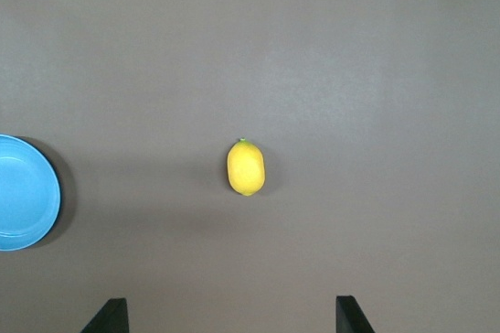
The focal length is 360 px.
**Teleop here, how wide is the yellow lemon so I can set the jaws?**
61 millimetres

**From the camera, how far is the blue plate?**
605 millimetres

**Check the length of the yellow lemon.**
91 millimetres

